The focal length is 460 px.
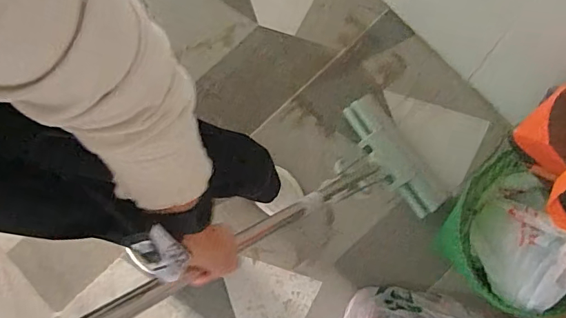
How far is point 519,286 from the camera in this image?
894 millimetres

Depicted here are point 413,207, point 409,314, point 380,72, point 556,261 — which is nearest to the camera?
point 556,261

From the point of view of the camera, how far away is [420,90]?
1.263 m

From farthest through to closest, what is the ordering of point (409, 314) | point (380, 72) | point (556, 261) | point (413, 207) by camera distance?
point (380, 72)
point (413, 207)
point (409, 314)
point (556, 261)

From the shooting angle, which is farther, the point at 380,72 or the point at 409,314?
the point at 380,72

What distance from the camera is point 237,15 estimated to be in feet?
4.498

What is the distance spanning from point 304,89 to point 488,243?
63.6 centimetres

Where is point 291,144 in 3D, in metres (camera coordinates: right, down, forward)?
(0.026, -0.036, 1.244)

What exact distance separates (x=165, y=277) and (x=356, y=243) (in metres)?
0.814

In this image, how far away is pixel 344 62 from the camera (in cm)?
129.1

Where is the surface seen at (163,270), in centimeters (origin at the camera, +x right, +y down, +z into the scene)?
(-11.1, 10.4, 42.2)

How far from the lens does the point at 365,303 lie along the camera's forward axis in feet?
3.334

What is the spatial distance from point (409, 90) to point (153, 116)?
1.041m

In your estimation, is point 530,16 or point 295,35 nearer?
point 530,16

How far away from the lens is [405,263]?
112.2 centimetres

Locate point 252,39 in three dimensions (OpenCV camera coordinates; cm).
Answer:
(-8.1, -33.3, 134.9)

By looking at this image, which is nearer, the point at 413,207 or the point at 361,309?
the point at 361,309

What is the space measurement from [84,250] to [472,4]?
1192 mm

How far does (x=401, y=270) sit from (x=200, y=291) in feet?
1.732

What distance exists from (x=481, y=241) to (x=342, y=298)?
374 millimetres

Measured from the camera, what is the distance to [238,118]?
1.279 metres

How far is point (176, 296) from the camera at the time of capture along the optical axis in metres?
1.180

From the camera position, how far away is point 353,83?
127.5 centimetres
